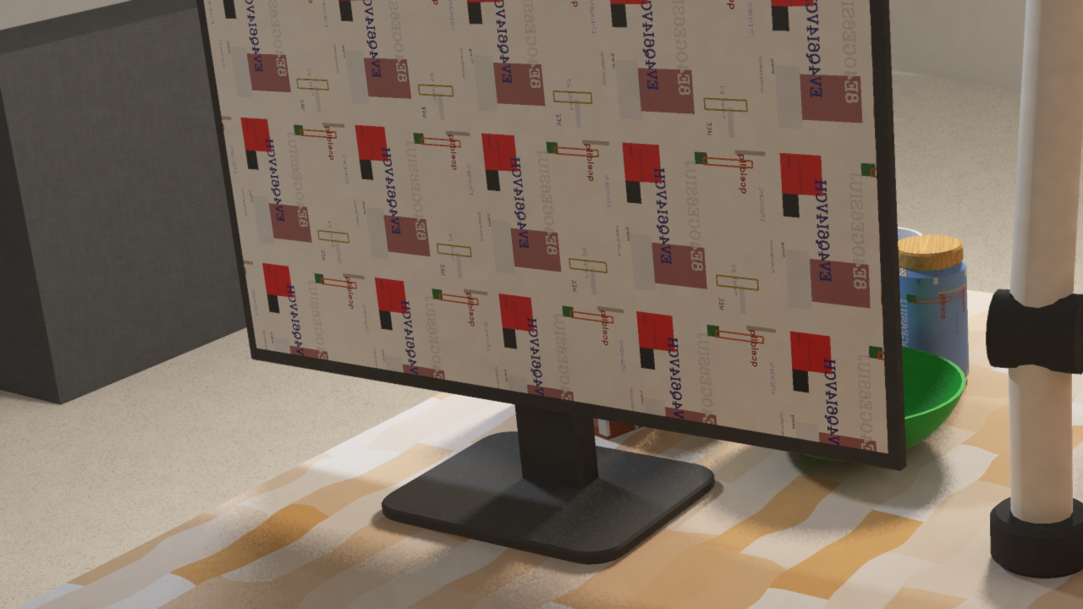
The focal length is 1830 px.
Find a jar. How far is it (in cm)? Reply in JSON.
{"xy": [934, 297], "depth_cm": 151.9}
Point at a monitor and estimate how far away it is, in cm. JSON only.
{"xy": [574, 234], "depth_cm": 131.3}
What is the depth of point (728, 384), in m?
1.274
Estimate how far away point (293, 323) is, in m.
1.516
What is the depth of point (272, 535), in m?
1.397
